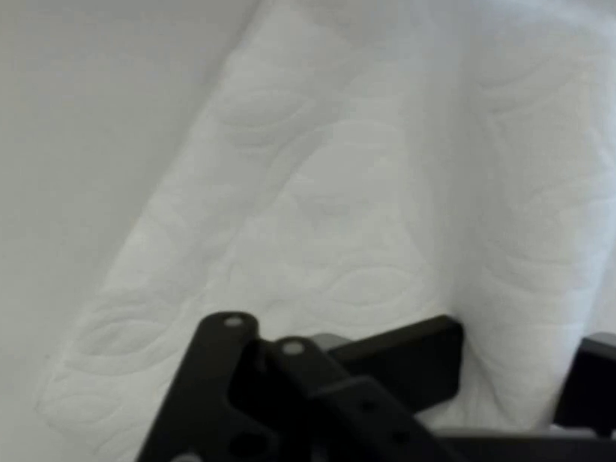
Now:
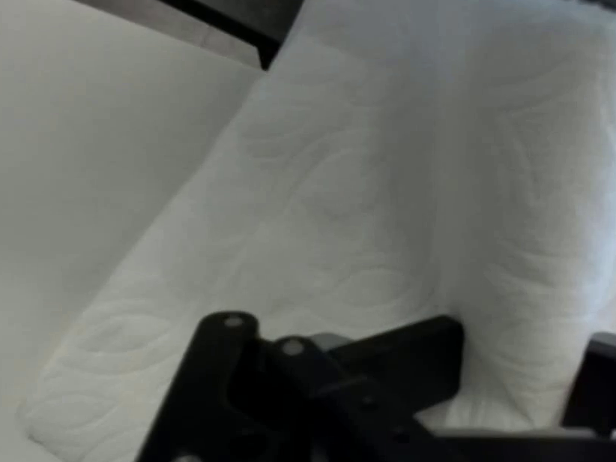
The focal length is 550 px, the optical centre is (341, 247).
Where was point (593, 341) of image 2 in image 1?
moved
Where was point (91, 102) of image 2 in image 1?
out of view
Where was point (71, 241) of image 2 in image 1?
[242, 0]
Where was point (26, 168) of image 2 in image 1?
out of view
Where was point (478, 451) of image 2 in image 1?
on the gripper
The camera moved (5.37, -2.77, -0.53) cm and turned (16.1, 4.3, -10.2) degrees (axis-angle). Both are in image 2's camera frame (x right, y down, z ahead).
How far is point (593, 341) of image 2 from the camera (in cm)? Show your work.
Match in image 1: it moved, so can't triangulate
Depth by eye ≈ 13.2 cm
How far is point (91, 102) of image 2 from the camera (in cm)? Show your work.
Match in image 1: out of view, so can't triangulate
Depth by eye ≈ 18.0 cm
